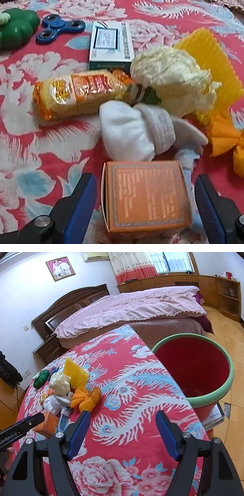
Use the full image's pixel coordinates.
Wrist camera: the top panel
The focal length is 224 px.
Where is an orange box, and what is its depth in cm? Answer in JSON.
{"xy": [146, 198], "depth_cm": 12.3}
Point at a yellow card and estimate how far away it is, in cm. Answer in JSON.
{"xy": [213, 62], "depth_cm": 19.8}
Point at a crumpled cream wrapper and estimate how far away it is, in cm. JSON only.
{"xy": [173, 72], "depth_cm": 16.2}
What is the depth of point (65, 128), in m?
0.192
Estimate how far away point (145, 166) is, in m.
0.135
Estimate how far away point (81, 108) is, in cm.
19.4
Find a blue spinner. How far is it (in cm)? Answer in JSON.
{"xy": [60, 27], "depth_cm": 27.3}
